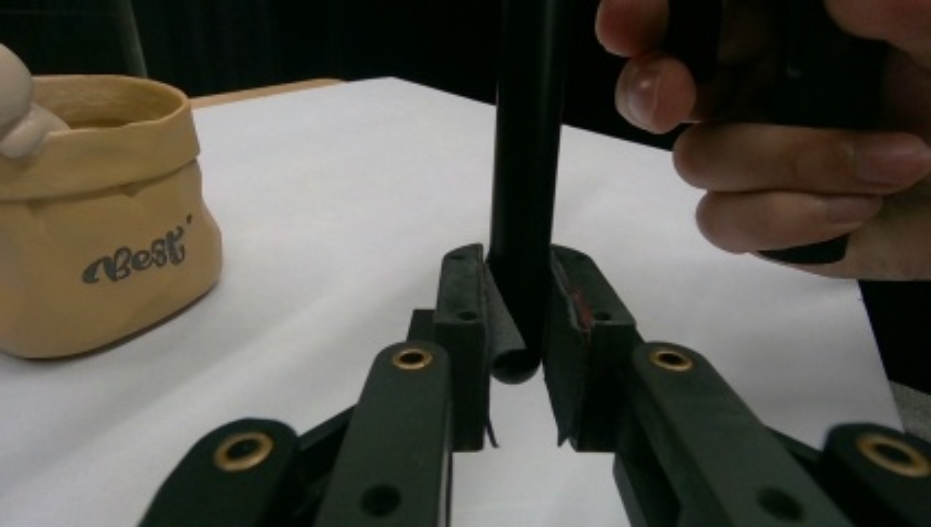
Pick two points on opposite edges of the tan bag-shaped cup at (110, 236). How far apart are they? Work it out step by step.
Actual size ≈ 10.3 cm
Endpoints: (110, 75), (110, 343)
Size in the image = 343 - 75 = 268 px
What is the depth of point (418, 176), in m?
0.338
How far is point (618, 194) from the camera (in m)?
0.358
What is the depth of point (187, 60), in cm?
185.3
